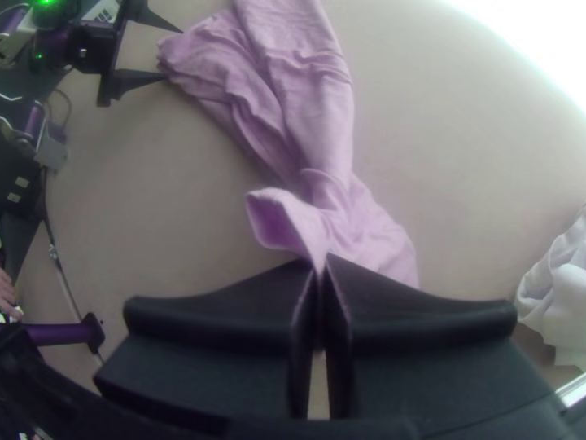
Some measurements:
the shirt at pixel (310, 130) depth (from camera): 25 cm
pixel (115, 90) depth: 29 cm
pixel (209, 247) depth: 29 cm
real distance pixel (519, 64) to the shirt at pixel (310, 130): 33 cm
lens-to-pixel (93, 82) distance: 42 cm
distance between pixel (209, 247) and pixel (93, 82): 46 cm
depth reading for pixel (512, 103): 25 cm
greater camera distance (pixel (84, 197), pixel (519, 64)): pixel (84, 197)
